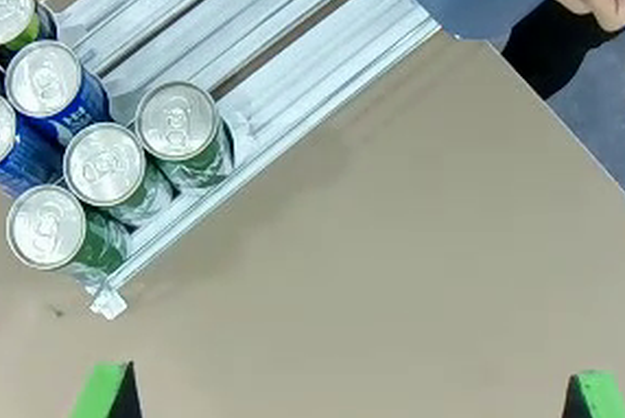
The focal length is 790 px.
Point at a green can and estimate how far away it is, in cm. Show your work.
Pixel: (180, 125)
Opposite edges: (150, 154), (221, 118)
Size in the image = sqrt((221 - 150)^2 + (154 - 118)^2) = 80 px
Physical size: about 4.9 cm
Depth = focal length * physical size / size in the image = 790 * 4.9 / 80 = 48.4 cm
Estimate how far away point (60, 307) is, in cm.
58.9
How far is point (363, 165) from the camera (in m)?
0.623
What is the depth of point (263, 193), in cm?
61.4
